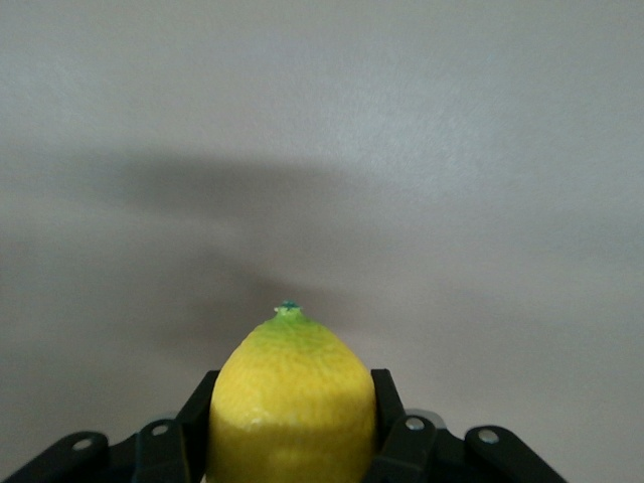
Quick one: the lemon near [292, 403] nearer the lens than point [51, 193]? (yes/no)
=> yes
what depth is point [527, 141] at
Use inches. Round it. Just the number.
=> 9
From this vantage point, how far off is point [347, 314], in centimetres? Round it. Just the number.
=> 26
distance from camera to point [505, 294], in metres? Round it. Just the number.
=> 0.26
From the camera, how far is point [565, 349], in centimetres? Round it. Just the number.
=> 27
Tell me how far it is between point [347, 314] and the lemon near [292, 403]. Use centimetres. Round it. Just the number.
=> 14
